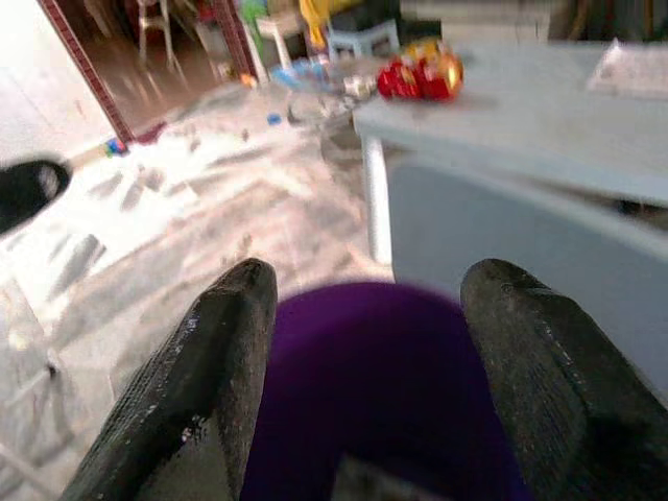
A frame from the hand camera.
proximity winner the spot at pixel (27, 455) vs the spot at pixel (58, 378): The spot at pixel (27, 455)
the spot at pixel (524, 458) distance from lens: 7.1 centimeters
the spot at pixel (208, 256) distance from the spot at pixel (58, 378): 54.7 centimeters
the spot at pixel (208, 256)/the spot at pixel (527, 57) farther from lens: The spot at pixel (208, 256)
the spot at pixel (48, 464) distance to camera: 100.4 centimeters
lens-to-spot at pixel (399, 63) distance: 98.1 centimeters
